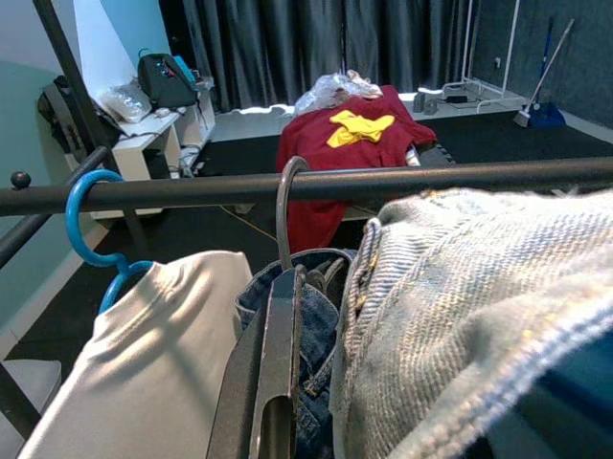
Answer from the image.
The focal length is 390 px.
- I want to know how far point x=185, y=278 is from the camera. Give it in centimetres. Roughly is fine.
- ~31 centimetres
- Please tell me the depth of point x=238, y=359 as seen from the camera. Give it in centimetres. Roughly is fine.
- ~8 centimetres
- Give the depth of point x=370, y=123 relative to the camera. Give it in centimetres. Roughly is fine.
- ~144 centimetres
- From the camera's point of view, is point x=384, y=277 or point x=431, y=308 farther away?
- point x=384, y=277
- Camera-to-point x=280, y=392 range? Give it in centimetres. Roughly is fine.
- ~7 centimetres
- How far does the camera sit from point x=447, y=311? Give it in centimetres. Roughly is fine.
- ~7 centimetres
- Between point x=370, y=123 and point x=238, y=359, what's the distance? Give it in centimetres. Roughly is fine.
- ~145 centimetres
